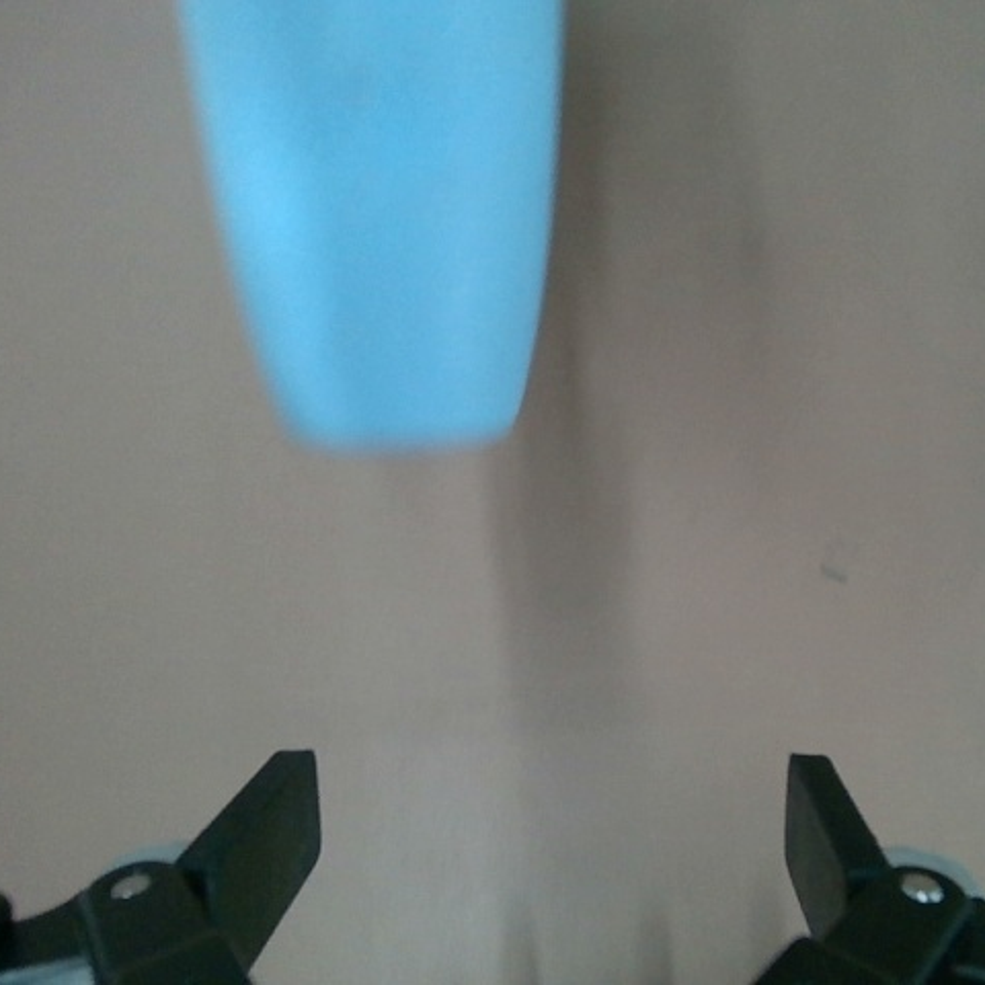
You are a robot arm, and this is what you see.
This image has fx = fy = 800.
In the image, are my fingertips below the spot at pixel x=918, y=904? No
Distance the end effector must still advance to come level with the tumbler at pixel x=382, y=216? 5.2 centimeters
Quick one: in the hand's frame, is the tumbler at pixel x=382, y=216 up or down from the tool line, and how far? Up by 13.2 centimeters
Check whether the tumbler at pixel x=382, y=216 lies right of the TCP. No
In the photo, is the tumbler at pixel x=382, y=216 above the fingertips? Yes
